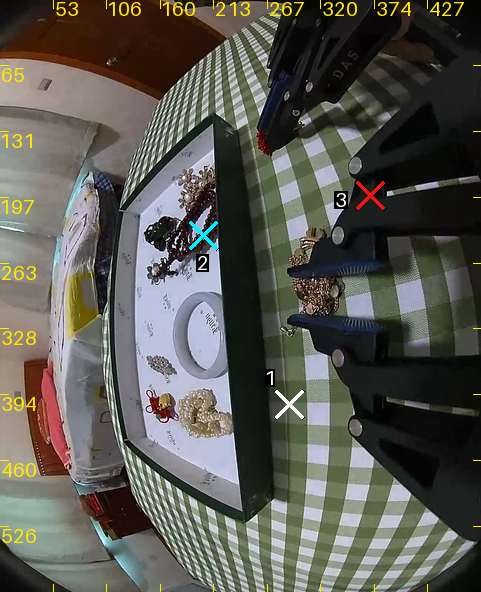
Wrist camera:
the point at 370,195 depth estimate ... 0.06 meters
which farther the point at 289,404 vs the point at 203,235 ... the point at 203,235
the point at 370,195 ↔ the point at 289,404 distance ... 0.12 meters
